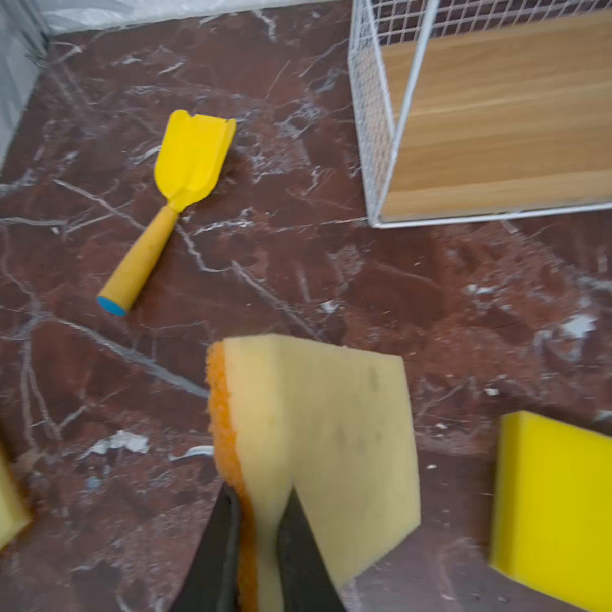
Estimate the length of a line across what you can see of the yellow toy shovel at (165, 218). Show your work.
Physical span ≈ 19.2 cm
Edge pixels: (129, 309), (207, 115)
Apparent span = √((207 − 129)² + (309 − 115)²) = 209 px
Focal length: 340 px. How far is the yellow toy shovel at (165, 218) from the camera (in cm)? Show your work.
Depth = focal length × physical span ÷ apparent span = 340 × 19.2 ÷ 209 = 31.2 cm
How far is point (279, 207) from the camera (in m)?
0.316
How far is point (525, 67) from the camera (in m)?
0.312
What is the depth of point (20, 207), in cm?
36.7
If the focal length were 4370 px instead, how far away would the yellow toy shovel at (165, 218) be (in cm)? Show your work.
Depth = focal length × physical span ÷ apparent span = 4370 × 19.2 ÷ 209 = 401.5 cm
